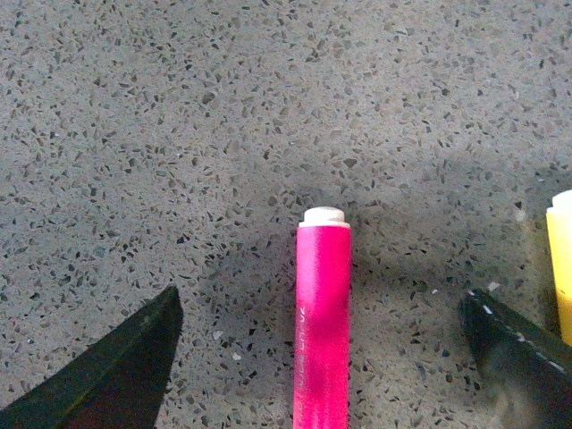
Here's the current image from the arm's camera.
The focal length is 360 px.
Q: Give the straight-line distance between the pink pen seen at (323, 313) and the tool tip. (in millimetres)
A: The pink pen seen at (323, 313) sits 8 mm from the gripper's fingertips.
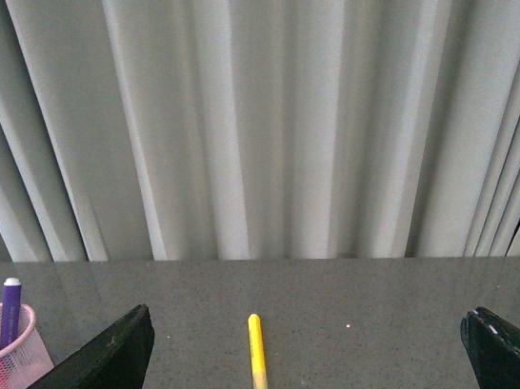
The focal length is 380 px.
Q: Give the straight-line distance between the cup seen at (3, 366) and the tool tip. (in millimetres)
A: The cup seen at (3, 366) sits 377 mm from the gripper's fingertips.
